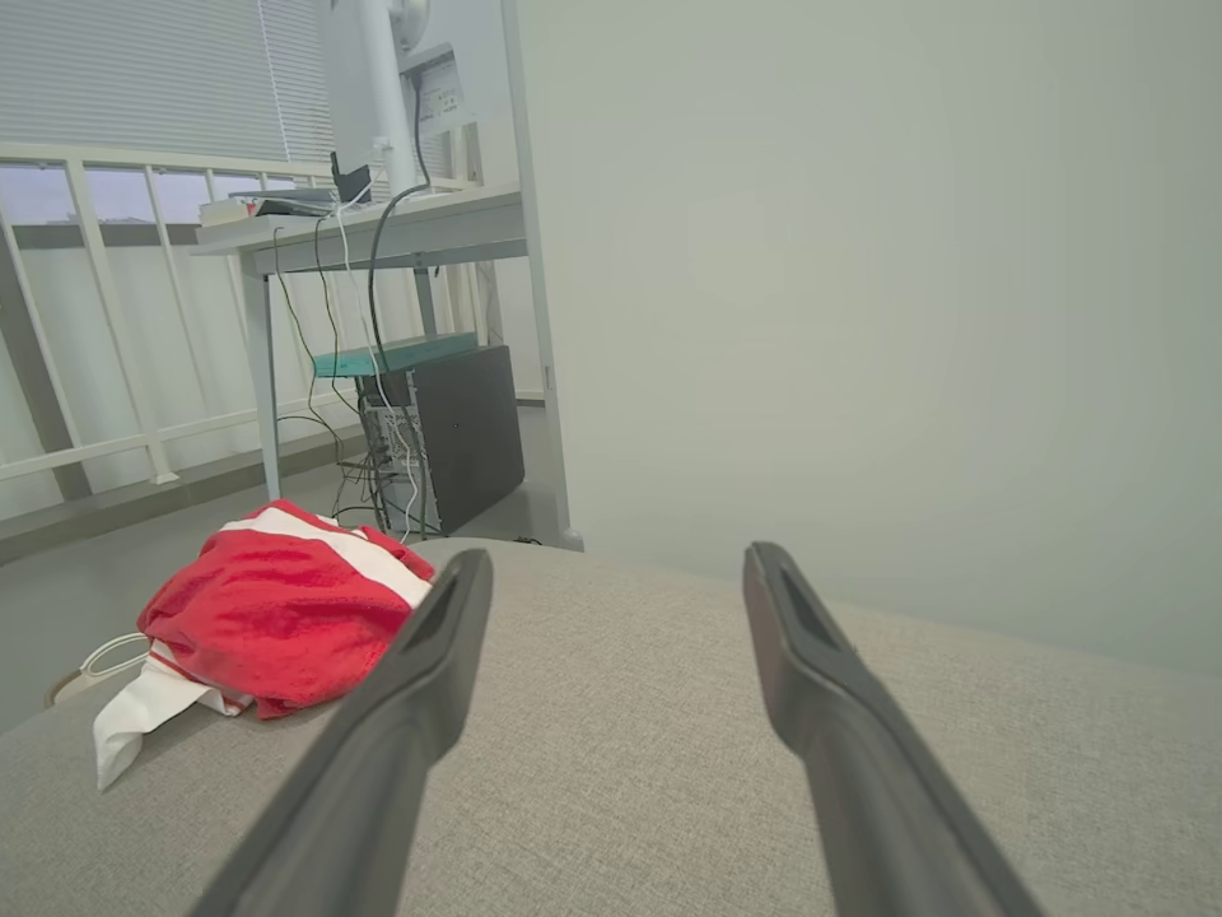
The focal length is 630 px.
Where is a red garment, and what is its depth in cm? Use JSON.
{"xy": [279, 615], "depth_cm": 39.4}
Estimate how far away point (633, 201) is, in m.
0.760
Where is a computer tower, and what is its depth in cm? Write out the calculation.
Location: (442, 409)
Edges: (429, 361), (465, 522)
Apparent size = sqrt((465 - 429)^2 + (522 - 361)^2) = 165 px
Actual size ≈ 45.2 cm
Distance from the camera = focal length * actual size / apparent size = 630 * 45.2 / 165 = 172.6 cm
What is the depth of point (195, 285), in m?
2.211
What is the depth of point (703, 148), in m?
0.693
